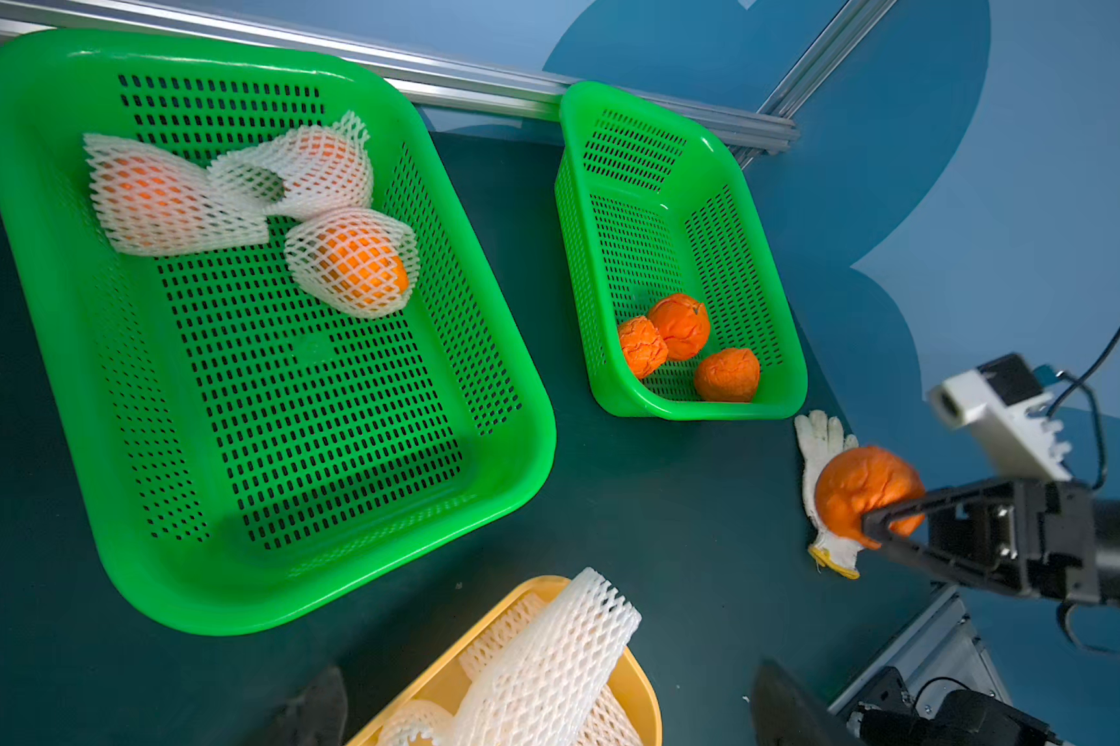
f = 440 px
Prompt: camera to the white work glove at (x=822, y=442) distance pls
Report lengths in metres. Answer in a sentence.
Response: From the lens, the white work glove at (x=822, y=442) is about 0.591 m away.

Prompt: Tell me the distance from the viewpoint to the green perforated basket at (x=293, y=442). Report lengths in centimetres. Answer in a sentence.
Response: The green perforated basket at (x=293, y=442) sits 33.3 cm from the camera.

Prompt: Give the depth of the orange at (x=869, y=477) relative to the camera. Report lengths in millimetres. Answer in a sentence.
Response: From the viewpoint of this photo, the orange at (x=869, y=477) is 296 mm away.

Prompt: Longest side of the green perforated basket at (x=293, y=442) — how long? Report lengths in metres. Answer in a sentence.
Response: From one end to the other, the green perforated basket at (x=293, y=442) is roughly 0.361 m.

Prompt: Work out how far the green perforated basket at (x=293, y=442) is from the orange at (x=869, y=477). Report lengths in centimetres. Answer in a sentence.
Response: The green perforated basket at (x=293, y=442) and the orange at (x=869, y=477) are 41.5 cm apart.

